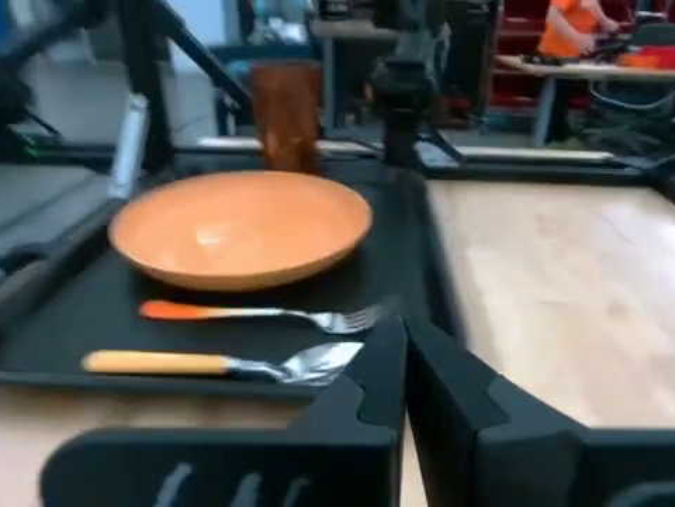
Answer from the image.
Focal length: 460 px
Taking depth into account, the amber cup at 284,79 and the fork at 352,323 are 30.8 cm apart.
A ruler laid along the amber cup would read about 12.5 cm.
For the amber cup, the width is 7.5 cm.
